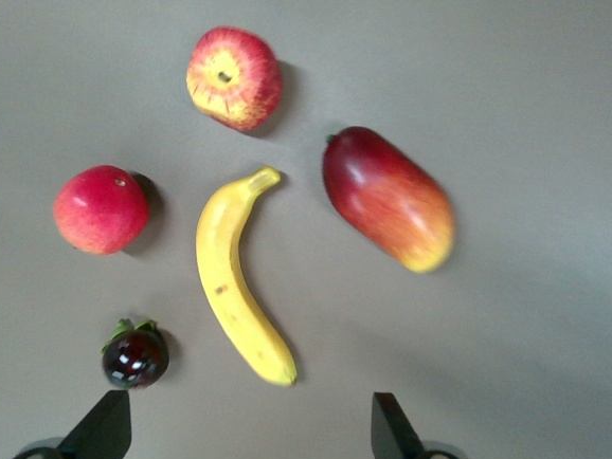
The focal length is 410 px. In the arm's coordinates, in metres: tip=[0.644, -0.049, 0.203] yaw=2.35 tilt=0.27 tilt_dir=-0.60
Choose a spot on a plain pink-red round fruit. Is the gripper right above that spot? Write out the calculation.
Plain pink-red round fruit: pixel (100, 209)
Spot straight below the gripper: (327, 295)
Error right in the image ≈ -0.179 m
Error up in the image ≈ 0.080 m
Image right, in the arm's axes = (cos(yaw), sin(yaw)) = (cos(2.35), sin(2.35)) = (-0.703, 0.711)
Image up, in the arm's axes = (-sin(yaw), cos(yaw)) = (-0.711, -0.703)
Move = error right × image right + error up × image up = -0.179 × (-0.703, 0.711) + 0.080 × (-0.711, -0.703) = (0.069, -0.184) m
Goal = tip + move = (0.644, -0.049) + (0.069, -0.184) = (0.713, -0.233) m
Distance to move = √(0.069² + (-0.184)²) = 0.197 m
Lined up (within 0.02 m)? 0.197 ≥ 0.02, so no
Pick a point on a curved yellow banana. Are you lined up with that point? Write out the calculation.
Curved yellow banana: pixel (237, 280)
Spot straight below the gripper: (327, 295)
Error right in the image ≈ -0.074 m
Error up in the image ≈ 0.016 m
Image right, in the arm's axes = (cos(yaw), sin(yaw)) = (cos(2.35), sin(2.35)) = (-0.703, 0.711)
Image up, in the arm's axes = (-sin(yaw), cos(yaw)) = (-0.711, -0.703)
Move = error right × image right + error up × image up = -0.074 × (-0.703, 0.711) + 0.016 × (-0.711, -0.703) = (0.041, -0.064) m
Goal = tip + move = (0.644, -0.049) + (0.041, -0.064) = (0.685, -0.113) m
Distance to move = √(0.041² + (-0.064)²) = 0.076 m
Lined up (within 0.02 m)? 0.076 ≥ 0.02, so no
